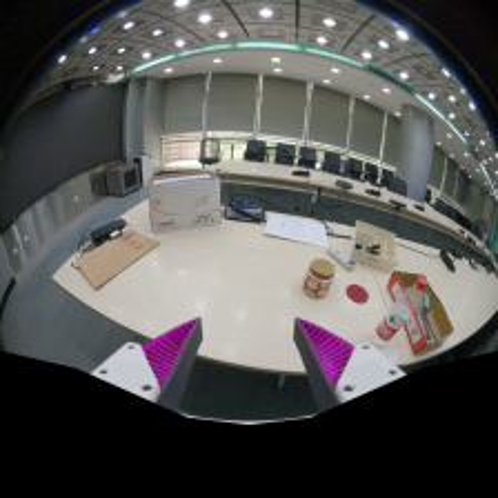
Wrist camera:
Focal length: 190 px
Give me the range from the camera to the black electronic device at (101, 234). Roughly 27.9 inches
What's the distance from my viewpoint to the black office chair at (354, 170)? Roughly 177.6 inches
